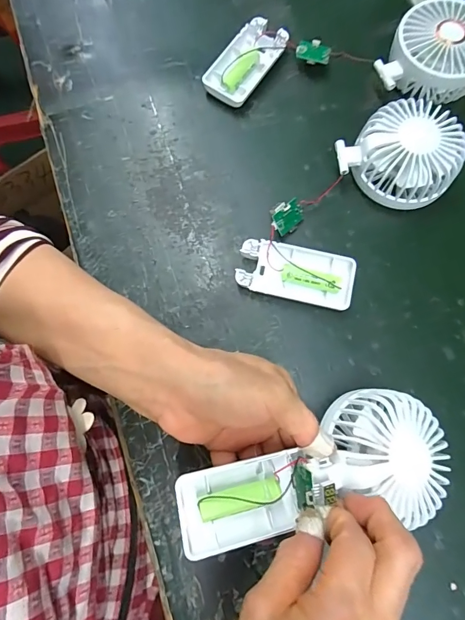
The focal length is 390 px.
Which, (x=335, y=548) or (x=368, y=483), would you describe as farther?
(x=368, y=483)

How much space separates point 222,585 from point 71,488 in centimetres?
13.9

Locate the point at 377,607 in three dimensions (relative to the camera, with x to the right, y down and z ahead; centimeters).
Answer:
(6.5, 13.4, 17.3)

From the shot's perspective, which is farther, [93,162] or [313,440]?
[93,162]

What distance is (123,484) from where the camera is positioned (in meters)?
0.322

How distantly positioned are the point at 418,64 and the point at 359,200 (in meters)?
0.127

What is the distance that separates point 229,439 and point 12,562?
12.7 centimetres

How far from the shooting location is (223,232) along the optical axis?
1.129 ft

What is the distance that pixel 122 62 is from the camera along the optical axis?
1.275 ft

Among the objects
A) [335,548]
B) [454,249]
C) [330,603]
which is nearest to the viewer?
[330,603]

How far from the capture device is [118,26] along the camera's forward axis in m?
0.398

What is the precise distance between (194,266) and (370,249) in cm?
15.4

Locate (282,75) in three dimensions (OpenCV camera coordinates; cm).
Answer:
(4.9, -23.2, 38.3)

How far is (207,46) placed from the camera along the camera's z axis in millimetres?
387

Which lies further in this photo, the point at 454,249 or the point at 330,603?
the point at 454,249

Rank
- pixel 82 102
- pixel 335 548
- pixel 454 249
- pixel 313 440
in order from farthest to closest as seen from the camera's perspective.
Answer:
pixel 82 102, pixel 454 249, pixel 313 440, pixel 335 548

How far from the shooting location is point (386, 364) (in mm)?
313

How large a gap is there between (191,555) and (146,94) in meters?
0.385

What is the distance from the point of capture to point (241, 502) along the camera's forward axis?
22.5cm

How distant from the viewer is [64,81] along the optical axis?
14.81 inches

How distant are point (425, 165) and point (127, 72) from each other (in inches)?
11.72

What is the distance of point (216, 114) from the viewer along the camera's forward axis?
1.238 feet

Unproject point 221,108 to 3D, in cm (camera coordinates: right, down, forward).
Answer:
(-1.1, -19.6, 37.7)
